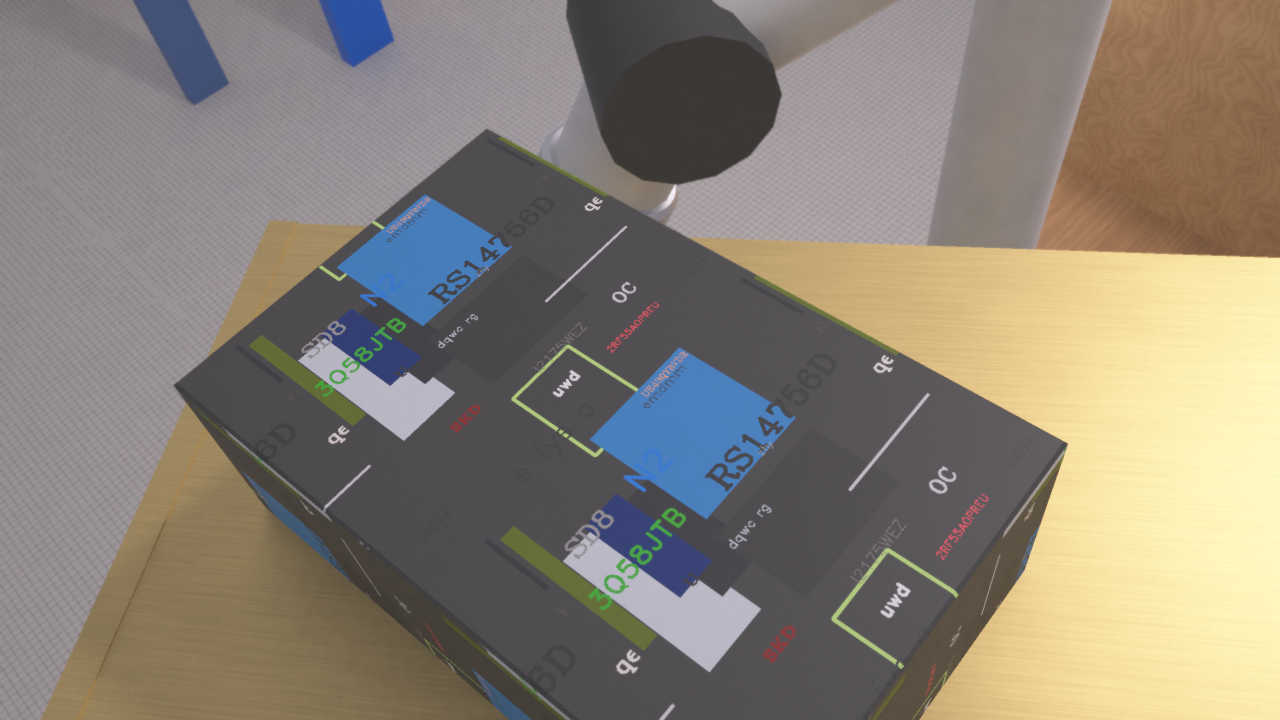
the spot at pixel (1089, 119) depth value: 1.193 metres
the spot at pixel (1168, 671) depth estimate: 0.245 metres
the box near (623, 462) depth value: 0.226 metres
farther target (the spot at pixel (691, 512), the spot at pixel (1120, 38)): the spot at pixel (1120, 38)
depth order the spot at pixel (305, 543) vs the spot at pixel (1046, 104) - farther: the spot at pixel (1046, 104)
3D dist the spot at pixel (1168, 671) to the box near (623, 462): 0.127 metres
